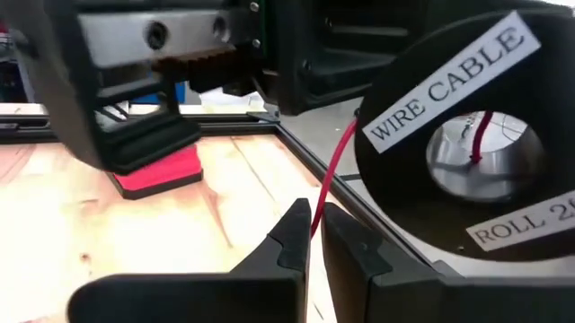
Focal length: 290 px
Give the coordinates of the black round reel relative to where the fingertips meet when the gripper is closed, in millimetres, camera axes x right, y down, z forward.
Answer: (42, -34, -46)
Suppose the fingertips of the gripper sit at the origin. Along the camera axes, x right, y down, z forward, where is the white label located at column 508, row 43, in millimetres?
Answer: (36, -44, -48)
